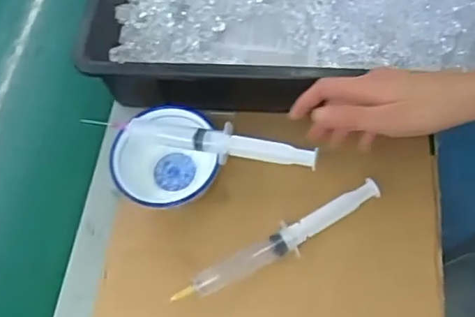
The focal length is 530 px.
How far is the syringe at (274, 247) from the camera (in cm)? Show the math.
Edge pixels: (175, 301), (379, 187)
Physical span ≈ 20.7 cm
Span in the image = √((379 - 175)² + (301 - 187)²) = 234 px
Distance = focal length · physical span / span in the image = 530 · 20.7 / 234 = 46.9 cm
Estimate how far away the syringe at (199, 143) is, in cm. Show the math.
Edge pixels: (80, 121), (316, 158)
Physical span ≈ 21.3 cm
Span in the image = √((316 - 80)² + (158 - 121)²) = 239 px
Distance = focal length · physical span / span in the image = 530 · 21.3 / 239 = 47.2 cm
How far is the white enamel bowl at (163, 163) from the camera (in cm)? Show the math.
Edge pixels: (109, 158), (221, 158)
Physical span ≈ 10.4 cm
Span in the image = 221 - 109 = 112 px
Distance = focal length · physical span / span in the image = 530 · 10.4 / 112 = 49.2 cm
